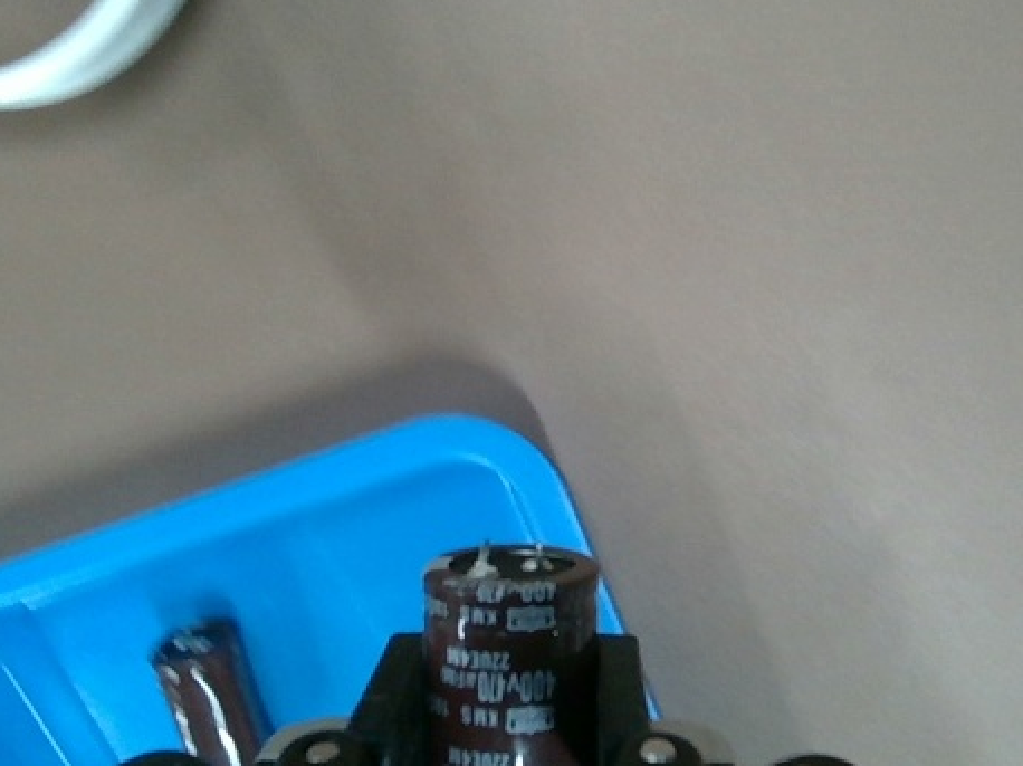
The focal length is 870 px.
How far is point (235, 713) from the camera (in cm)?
31.4
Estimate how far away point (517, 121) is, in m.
0.27
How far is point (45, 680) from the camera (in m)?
0.34
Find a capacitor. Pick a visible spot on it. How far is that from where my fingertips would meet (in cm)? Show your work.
Where the fingertips would meet: at (511, 714), depth ~ 16.4 cm
Capacitor: at (510, 700), depth ~ 13.3 cm
Forward = object depth - fingertip depth = 13.3 - 16.4 = -3.1 cm
Right of the fingertips ~ 0.2 cm
Down from the fingertips ~ -1.4 cm
Straight-line distance = sqrt(forward**2 + right**2 + down**2) = sqrt((-3.1)**2 + 0.2**2 + (-1.4)**2) = 3.4 cm
